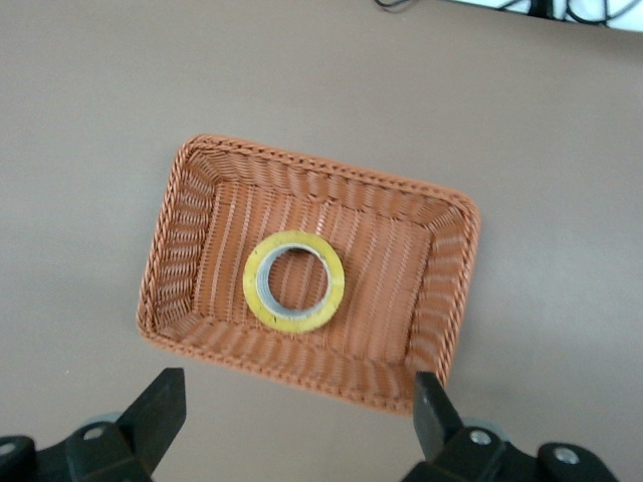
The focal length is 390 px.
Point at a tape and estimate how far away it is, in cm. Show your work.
Position in the image: (282, 318)
Edges: (243, 282), (344, 282)
Size in pixels = 344 − 243 = 101 px
True size ≈ 11.2 cm
Depth = focal length × true size ÷ size in pixels = 390 × 11.2 ÷ 101 = 43.2 cm
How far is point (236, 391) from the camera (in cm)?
48.2
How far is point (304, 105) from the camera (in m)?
0.497
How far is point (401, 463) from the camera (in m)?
0.465
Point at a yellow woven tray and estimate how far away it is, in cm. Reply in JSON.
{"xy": [403, 235], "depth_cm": 47.5}
